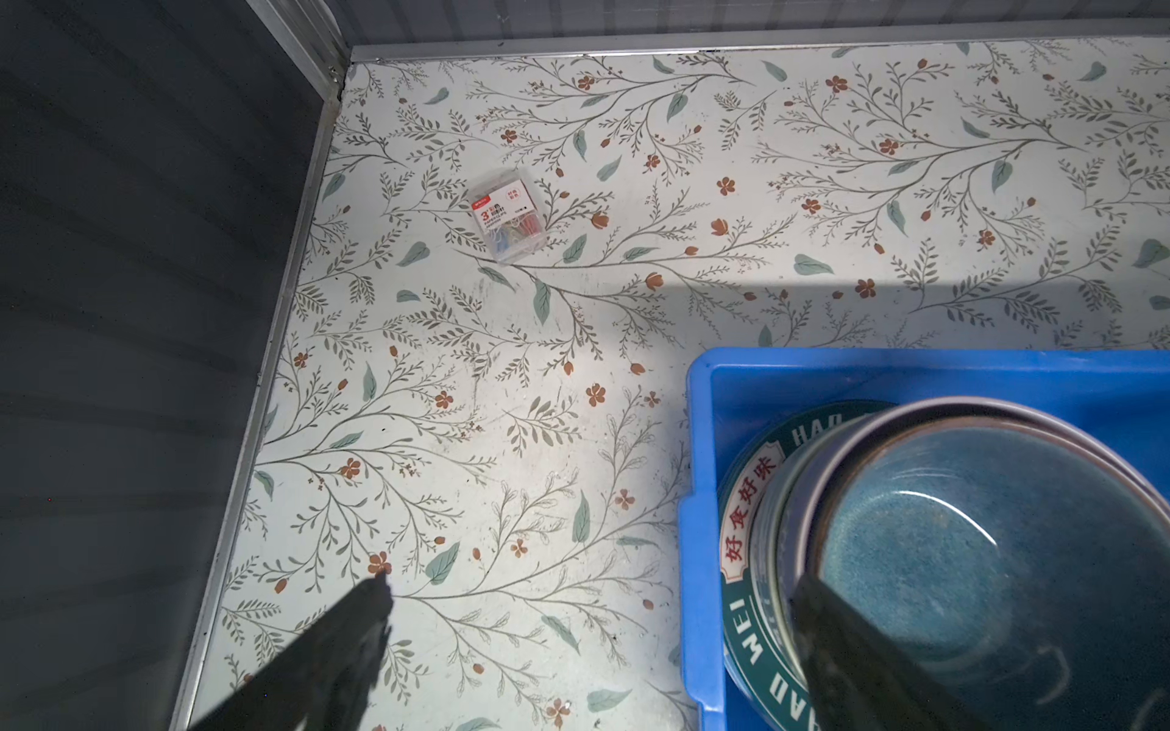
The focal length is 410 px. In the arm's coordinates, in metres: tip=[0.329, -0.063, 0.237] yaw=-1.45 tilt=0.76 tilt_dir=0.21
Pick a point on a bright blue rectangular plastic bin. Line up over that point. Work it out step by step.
Bright blue rectangular plastic bin: at (749, 387)
Going straight down, the gripper lands at: (608, 530)
Offset right in the image ≈ 0.093 m
Offset up in the image ≈ 0.082 m
Image right, in the arm's axes = (cos(yaw), sin(yaw)) = (cos(-1.45), sin(-1.45)) = (0.121, -0.993)
Image up, in the arm's axes = (-sin(yaw), cos(yaw)) = (0.993, 0.121)
Move = offset right * image right + offset up * image up = 0.093 * (0.121, -0.993) + 0.082 * (0.993, 0.121) = (0.093, -0.082) m
Target = tip + move = (0.329, -0.063) + (0.093, -0.082) = (0.422, -0.145) m
Length of the move = sqrt(0.093^2 + (-0.082)^2) = 0.124 m
Already lined up (within 0.02 m)? 0.124 >= 0.02, so no
